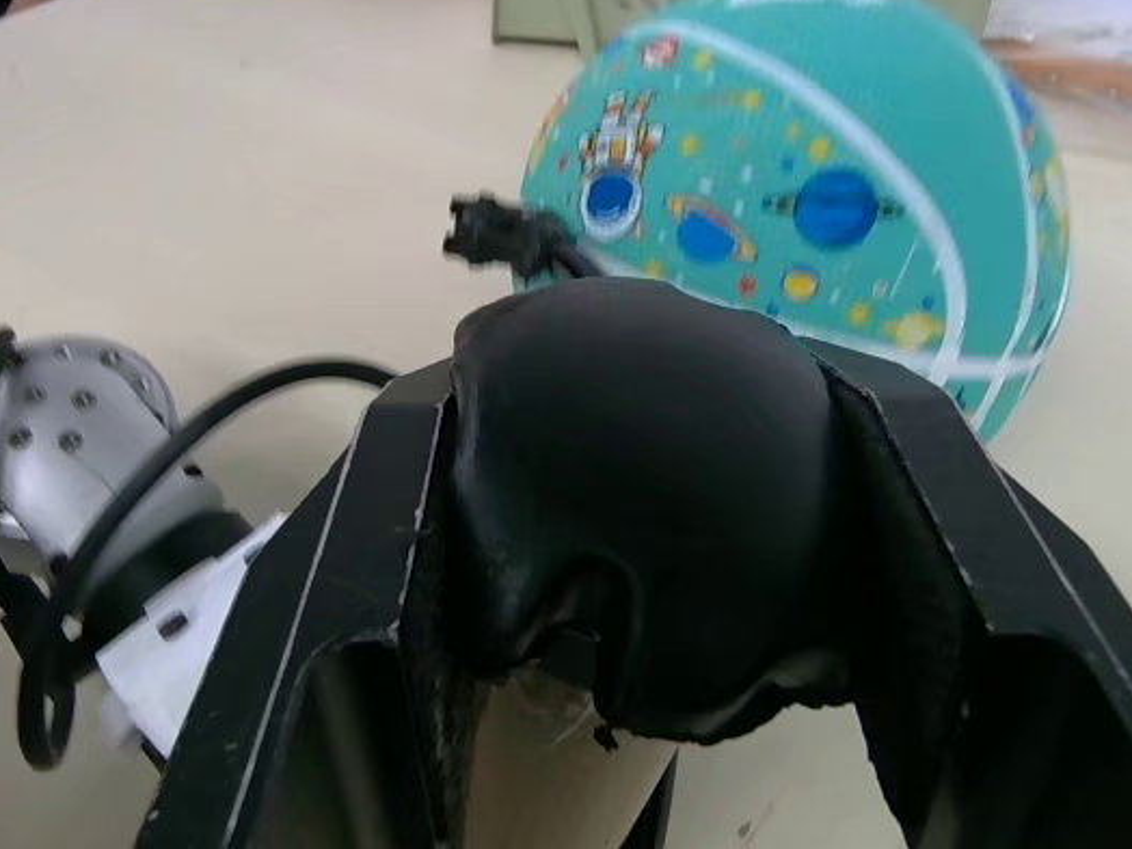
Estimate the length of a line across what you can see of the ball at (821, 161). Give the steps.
True size ≈ 15.2 cm
Opposite edges: (593, 61), (1067, 269)
Apparent size = √((1067 − 593)² + (269 − 61)²) = 518 px
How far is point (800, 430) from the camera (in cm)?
6.7
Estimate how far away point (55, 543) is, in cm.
21.2
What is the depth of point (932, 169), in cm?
20.5
